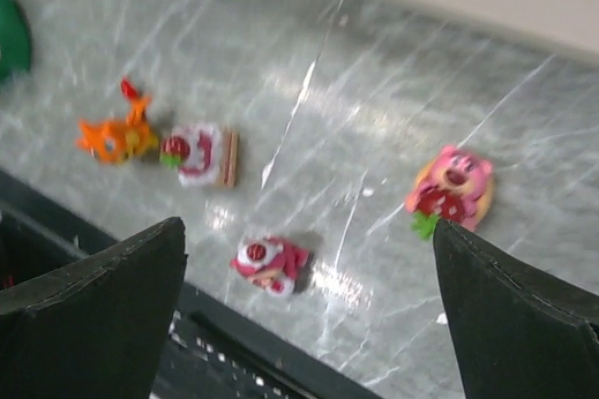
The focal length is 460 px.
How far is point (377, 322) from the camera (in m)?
0.337
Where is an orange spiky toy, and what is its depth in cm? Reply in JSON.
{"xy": [114, 141], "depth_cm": 36.7}
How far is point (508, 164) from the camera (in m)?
0.320
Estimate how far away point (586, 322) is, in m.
0.067
